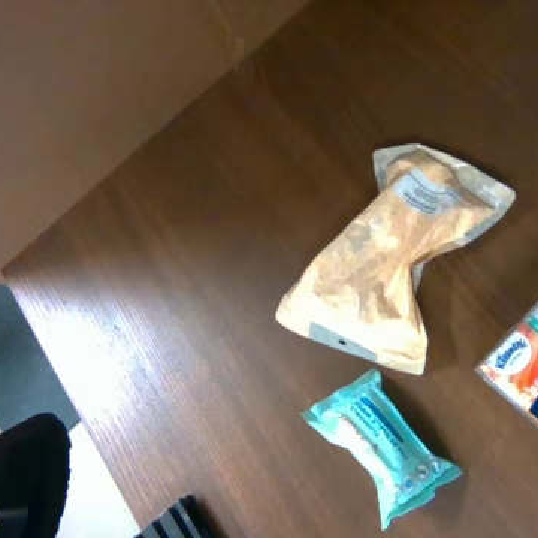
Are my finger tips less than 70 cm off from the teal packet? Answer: Yep.
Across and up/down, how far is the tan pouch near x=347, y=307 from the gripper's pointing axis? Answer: 0.6 cm right, 15.5 cm down.
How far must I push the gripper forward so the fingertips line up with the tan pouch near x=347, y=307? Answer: 31.6 cm.
